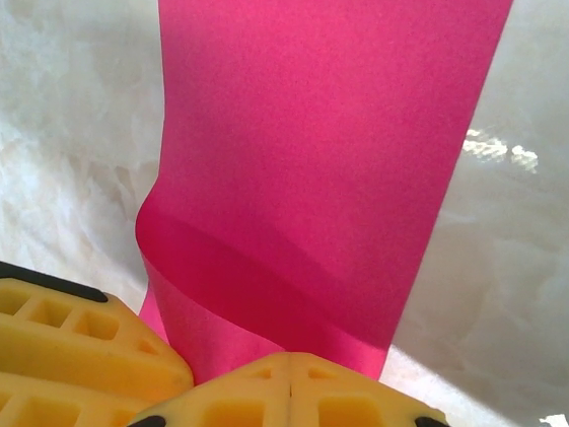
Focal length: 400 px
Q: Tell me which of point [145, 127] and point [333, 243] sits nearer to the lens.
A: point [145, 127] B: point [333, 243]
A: B
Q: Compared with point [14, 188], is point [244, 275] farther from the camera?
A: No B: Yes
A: A
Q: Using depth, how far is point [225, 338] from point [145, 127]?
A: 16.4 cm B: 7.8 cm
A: B
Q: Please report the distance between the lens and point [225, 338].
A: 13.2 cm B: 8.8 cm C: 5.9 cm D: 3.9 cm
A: A
